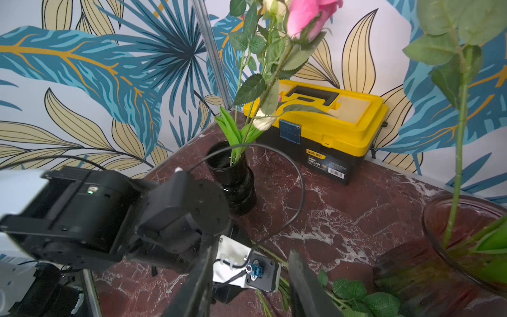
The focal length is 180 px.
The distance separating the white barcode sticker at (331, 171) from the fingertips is 44.8 cm.
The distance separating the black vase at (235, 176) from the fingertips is 30.2 cm.
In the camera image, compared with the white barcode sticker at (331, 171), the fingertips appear lower.
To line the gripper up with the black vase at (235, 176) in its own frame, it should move 3.4 cm left and 12.7 cm down.
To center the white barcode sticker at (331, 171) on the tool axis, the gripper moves 22.1 cm right and 16.2 cm down.
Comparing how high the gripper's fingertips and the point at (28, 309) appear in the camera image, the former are higher.
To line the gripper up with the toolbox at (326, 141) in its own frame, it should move 18.1 cm right and 7.2 cm down.
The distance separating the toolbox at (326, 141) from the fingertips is 38.5 cm.
